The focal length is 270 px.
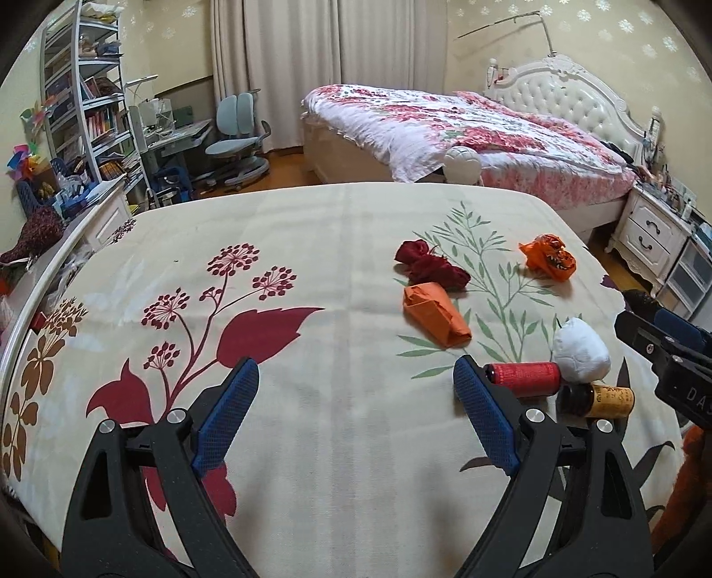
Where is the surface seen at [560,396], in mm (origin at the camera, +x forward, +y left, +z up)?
(137, -137, -74)

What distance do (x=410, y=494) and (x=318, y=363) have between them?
100mm

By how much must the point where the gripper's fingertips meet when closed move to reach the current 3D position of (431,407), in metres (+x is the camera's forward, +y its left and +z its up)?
(0.018, -0.044, -0.037)

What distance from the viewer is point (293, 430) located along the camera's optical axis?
0.458ft

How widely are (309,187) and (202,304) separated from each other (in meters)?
0.236

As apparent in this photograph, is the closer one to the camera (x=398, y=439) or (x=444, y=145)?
(x=398, y=439)

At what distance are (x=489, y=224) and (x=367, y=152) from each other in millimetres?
628

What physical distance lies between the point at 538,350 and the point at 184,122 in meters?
2.986

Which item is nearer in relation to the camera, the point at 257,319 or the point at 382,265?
the point at 257,319

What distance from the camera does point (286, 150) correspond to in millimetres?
2530

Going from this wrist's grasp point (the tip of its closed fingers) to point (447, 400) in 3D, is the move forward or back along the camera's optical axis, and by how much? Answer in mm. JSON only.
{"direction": "forward", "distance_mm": 20}

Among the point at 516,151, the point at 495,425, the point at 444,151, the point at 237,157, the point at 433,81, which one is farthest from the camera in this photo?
the point at 433,81

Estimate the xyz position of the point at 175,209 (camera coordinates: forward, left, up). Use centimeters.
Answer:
(36.8, 29.9, 12.8)

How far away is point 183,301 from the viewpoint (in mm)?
216

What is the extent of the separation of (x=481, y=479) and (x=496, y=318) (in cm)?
12.3

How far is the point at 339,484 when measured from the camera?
0.383 feet

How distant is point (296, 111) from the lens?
2.273m

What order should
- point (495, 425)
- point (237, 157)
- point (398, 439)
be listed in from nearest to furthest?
point (495, 425) < point (398, 439) < point (237, 157)

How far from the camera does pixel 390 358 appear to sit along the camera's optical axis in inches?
6.88

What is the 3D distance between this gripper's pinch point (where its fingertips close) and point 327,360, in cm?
5.0

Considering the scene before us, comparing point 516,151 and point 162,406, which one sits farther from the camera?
point 516,151

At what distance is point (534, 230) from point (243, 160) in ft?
8.136

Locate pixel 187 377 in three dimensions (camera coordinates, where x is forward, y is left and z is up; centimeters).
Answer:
(16.2, 12.1, -6.5)

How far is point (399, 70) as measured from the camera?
2244mm

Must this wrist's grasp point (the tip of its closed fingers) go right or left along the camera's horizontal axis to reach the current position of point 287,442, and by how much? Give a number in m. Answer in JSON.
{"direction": "left", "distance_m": 0.039}

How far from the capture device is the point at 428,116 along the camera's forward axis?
30.55 inches

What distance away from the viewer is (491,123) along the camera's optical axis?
33.98 inches
